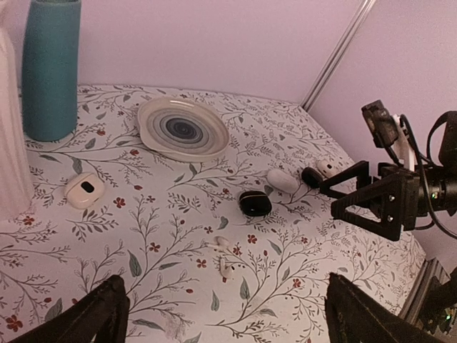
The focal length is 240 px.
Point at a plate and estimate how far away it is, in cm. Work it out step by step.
Pixel: (184, 130)
Opposite edges: (139, 124), (228, 137)
Span in pixels = √((228 - 139)² + (137 - 124)²) = 90 px
Real span ≈ 17.6 cm
Depth = focal length × real span / span in pixels = 240 × 17.6 / 90 = 46.9 cm
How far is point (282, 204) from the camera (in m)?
0.435
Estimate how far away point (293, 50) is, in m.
0.679
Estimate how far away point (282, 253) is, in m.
0.354
